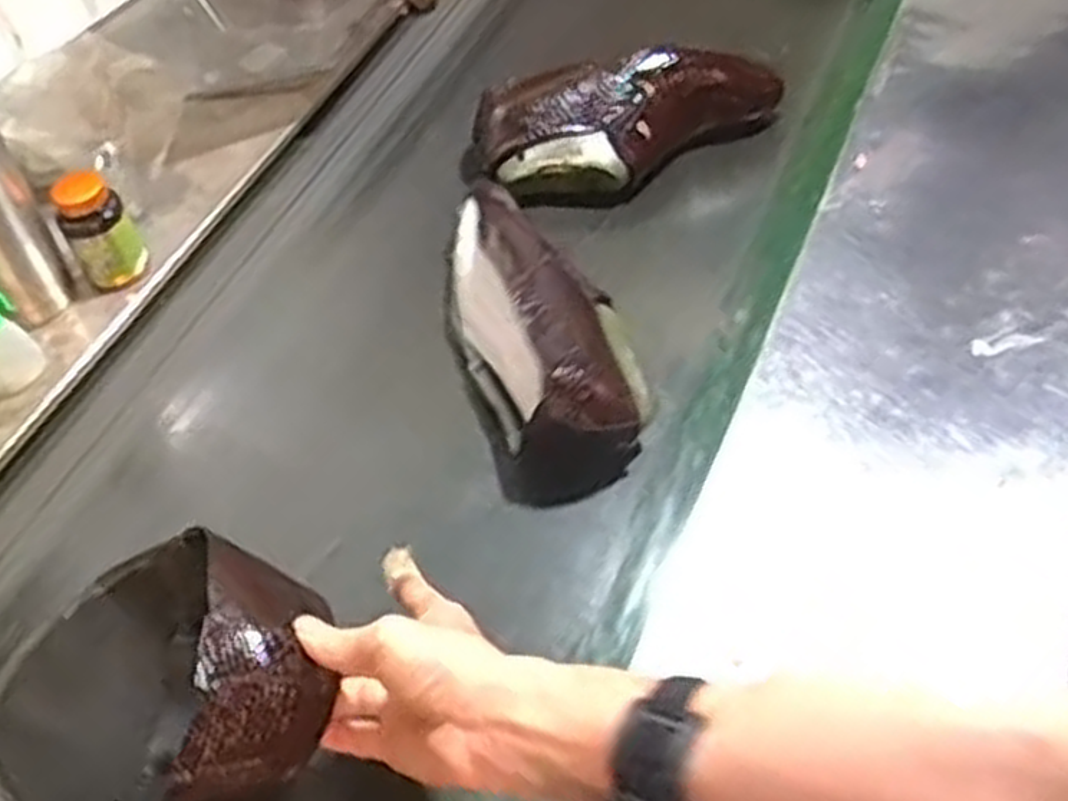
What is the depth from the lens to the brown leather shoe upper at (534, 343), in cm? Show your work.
Opposite edges: (480, 177), (594, 494)
Real span parallel to the image plane ≈ 26.0 cm
Apparent span = √((594 - 480)² + (494 - 177)²) = 337 px
Focal length ≈ 1110 px
Depth = focal length · real span / apparent span = 1110 · 26.0 / 337 = 85.6 cm
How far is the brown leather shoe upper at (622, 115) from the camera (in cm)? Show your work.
Opposite edges: (462, 162), (785, 93)
Real span parallel to the image plane ≈ 29.4 cm
Apparent span = √((785 - 462)² + (162 - 93)²) = 330 px
Depth = focal length · real span / apparent span = 1110 · 29.4 / 330 = 98.9 cm
